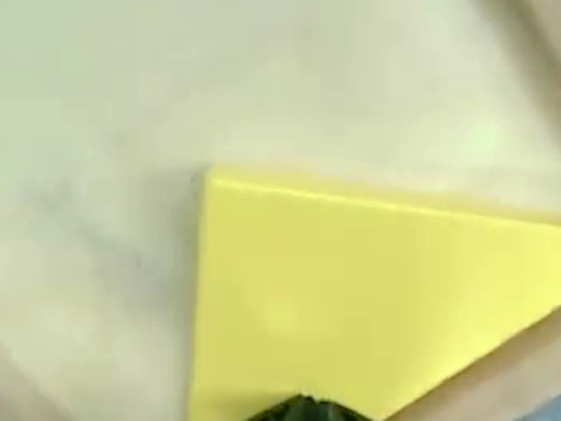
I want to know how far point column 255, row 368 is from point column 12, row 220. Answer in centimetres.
approximately 4.6 centimetres
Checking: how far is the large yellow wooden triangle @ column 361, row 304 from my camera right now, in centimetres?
approximately 11.5 centimetres
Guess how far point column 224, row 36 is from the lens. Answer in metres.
approximately 0.111 metres
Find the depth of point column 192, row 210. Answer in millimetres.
approximately 119 millimetres
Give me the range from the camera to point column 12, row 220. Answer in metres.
approximately 0.123 metres
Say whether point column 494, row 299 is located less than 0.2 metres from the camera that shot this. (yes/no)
yes
